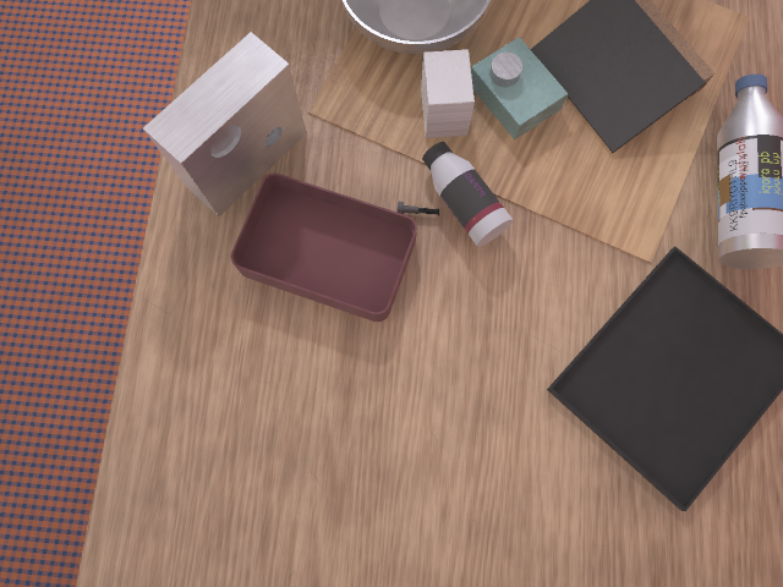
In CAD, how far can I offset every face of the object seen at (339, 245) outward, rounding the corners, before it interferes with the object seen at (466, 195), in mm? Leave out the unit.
40
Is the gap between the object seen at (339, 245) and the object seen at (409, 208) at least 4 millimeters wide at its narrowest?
Yes.
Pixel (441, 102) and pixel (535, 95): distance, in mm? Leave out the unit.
114
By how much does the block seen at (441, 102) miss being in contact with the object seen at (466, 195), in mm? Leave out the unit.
20
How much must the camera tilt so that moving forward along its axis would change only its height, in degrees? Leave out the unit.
14
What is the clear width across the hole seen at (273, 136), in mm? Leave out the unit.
25
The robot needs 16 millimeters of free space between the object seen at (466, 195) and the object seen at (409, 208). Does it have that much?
No.
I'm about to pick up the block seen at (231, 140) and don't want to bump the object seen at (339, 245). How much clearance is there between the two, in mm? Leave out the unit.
19
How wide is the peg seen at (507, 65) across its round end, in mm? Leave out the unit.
32
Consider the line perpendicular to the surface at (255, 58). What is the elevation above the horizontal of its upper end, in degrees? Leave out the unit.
90
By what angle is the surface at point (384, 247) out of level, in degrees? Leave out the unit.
0
